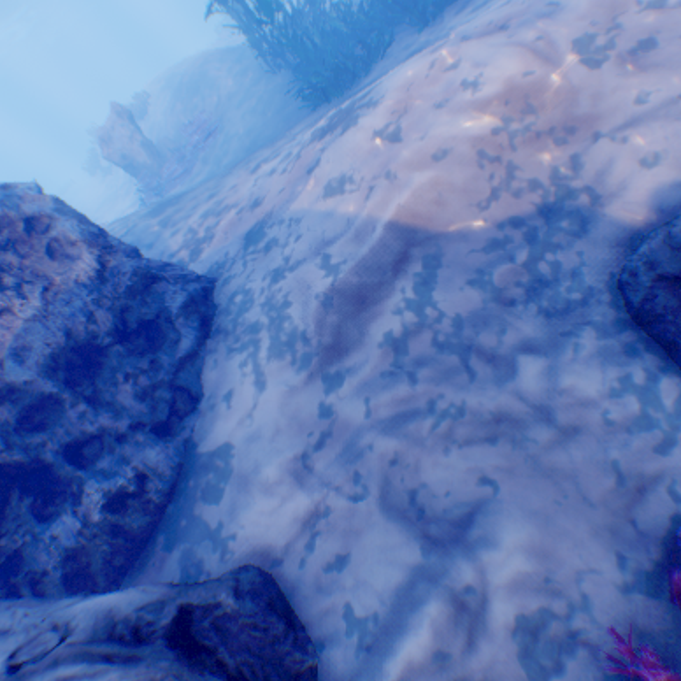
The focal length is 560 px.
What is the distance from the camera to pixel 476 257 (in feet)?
17.4

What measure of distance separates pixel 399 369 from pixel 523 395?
1.09 meters

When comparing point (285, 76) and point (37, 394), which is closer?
point (37, 394)

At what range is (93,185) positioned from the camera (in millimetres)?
33385

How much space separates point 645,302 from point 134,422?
16.2 ft

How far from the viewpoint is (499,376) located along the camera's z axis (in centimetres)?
482

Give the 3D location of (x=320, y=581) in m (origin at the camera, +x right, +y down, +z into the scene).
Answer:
(-0.16, 1.87, 4.61)

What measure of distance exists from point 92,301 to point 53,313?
15.8 inches

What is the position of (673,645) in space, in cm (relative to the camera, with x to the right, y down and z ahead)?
(206, 186, 371)

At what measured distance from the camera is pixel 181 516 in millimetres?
5502

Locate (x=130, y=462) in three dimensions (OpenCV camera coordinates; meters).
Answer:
(-2.06, 1.16, 5.61)

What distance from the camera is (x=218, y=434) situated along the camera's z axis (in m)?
5.68

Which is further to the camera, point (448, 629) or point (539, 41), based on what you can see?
point (539, 41)

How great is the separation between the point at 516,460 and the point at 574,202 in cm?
246

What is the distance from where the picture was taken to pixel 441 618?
13.7 feet

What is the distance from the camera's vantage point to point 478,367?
16.1 feet

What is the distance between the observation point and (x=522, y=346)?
486 cm

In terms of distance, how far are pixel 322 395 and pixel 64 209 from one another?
3.99m

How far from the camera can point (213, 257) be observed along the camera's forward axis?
7827 mm

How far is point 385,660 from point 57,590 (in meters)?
3.10

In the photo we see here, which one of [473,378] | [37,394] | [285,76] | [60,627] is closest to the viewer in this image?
[60,627]

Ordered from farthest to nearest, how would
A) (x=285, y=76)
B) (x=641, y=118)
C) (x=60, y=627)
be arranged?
(x=285, y=76) > (x=641, y=118) > (x=60, y=627)

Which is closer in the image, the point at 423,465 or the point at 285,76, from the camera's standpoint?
the point at 423,465
